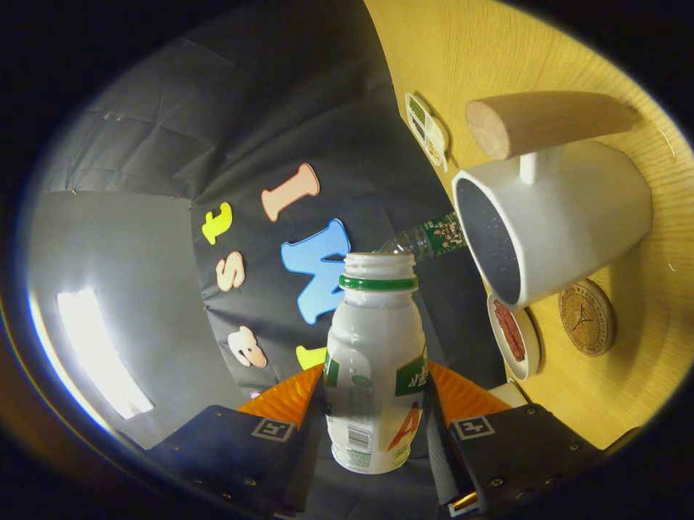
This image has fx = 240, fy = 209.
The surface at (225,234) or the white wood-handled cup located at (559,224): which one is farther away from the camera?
The surface at (225,234)

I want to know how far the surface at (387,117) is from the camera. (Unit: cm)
70.8 centimeters

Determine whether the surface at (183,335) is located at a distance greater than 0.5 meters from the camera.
Yes

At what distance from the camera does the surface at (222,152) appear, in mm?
854 millimeters

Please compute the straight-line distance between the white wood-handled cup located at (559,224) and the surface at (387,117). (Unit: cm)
87.8 centimeters

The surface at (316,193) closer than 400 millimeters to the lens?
No

